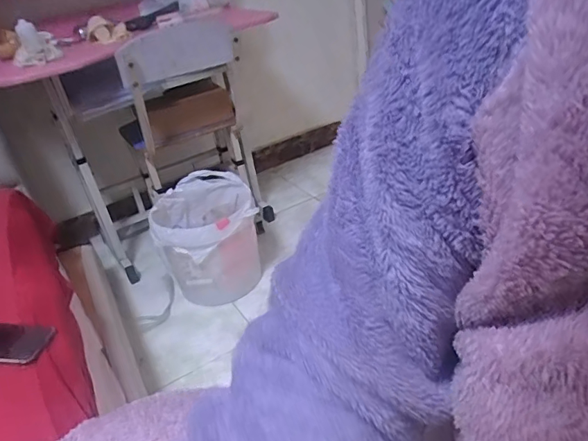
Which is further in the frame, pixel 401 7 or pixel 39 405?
pixel 39 405

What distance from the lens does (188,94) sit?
1.411 meters

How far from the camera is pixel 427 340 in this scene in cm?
26.2

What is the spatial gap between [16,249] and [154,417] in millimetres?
650

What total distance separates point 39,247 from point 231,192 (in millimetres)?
501

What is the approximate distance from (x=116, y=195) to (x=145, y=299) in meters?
0.435

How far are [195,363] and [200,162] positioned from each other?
845 millimetres

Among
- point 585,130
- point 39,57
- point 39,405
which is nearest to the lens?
point 585,130

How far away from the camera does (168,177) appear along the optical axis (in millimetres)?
1695

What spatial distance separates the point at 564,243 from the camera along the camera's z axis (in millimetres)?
177

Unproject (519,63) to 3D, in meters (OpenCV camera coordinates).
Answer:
(0.089, -0.062, 0.188)

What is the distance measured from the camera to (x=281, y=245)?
158.6 cm

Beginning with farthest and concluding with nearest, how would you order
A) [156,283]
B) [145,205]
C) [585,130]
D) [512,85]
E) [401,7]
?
1. [145,205]
2. [156,283]
3. [401,7]
4. [512,85]
5. [585,130]

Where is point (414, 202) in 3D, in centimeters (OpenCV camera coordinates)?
(5.9, -0.9, 23.2)

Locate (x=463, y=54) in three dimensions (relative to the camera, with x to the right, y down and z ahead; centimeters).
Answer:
(7.2, -7.0, 20.0)

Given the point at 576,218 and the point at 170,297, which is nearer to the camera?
the point at 576,218

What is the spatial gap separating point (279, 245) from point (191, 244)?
459 mm

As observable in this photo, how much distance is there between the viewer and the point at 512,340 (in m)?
0.213

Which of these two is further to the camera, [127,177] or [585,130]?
[127,177]

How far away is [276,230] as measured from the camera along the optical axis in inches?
64.63

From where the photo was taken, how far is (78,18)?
4.293 ft

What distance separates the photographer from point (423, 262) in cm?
24.0

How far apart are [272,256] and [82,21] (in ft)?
2.869
